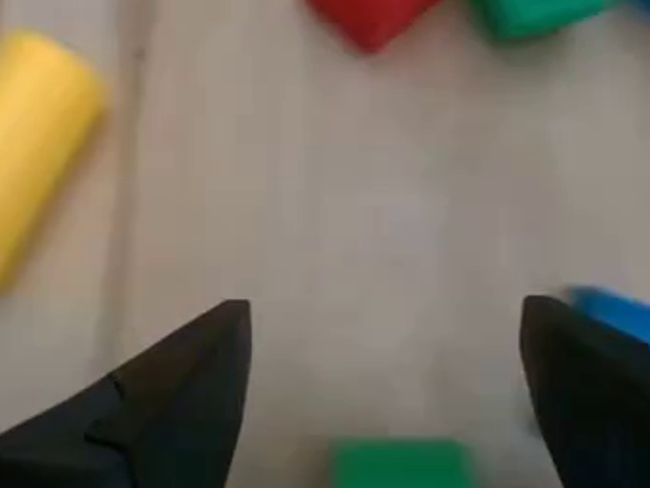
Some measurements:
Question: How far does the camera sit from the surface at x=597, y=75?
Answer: About 17.5 cm

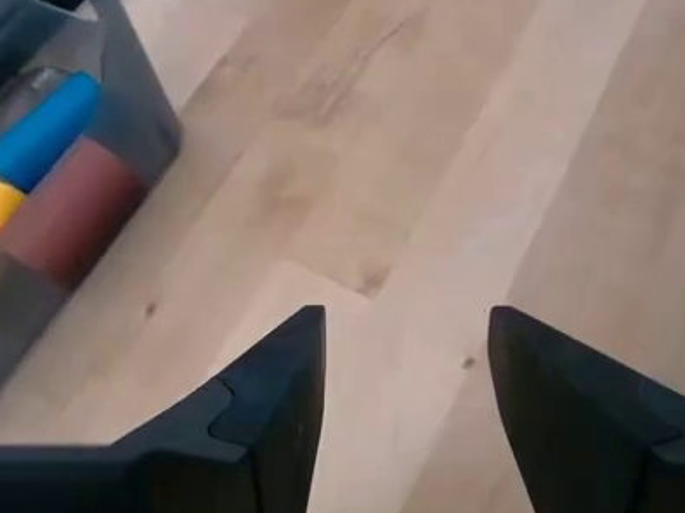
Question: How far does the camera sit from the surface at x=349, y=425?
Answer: About 21.6 cm

